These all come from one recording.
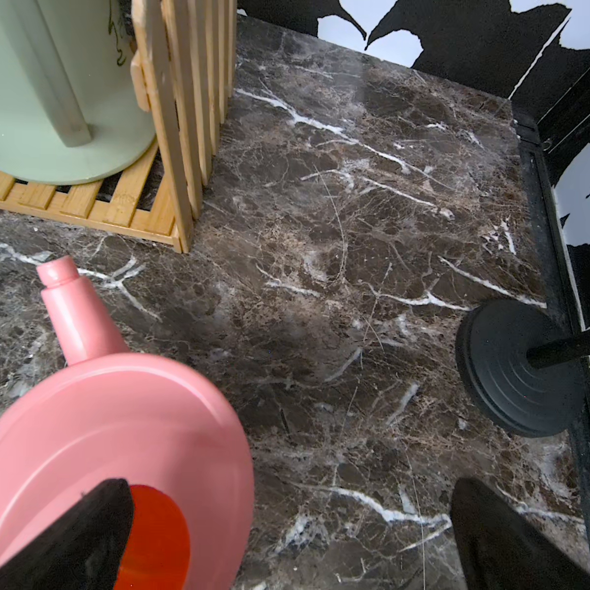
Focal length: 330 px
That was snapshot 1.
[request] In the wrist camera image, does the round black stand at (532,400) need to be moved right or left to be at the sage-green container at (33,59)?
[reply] left
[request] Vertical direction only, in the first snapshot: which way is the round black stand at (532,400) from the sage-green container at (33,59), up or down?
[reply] down
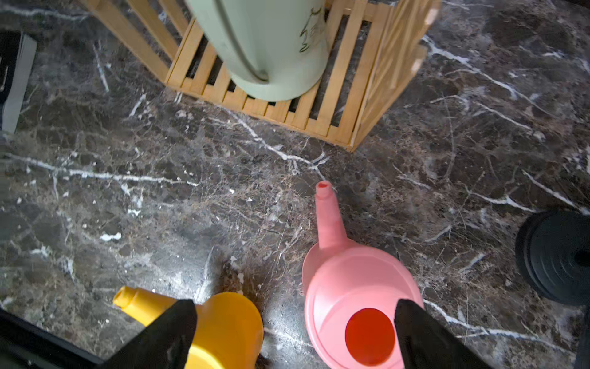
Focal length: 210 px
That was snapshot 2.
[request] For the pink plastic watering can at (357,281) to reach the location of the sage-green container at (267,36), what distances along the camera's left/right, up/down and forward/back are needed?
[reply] 7.6 cm left, then 20.3 cm up, then 2.9 cm forward
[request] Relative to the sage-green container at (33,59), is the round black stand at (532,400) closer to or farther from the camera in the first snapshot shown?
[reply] farther
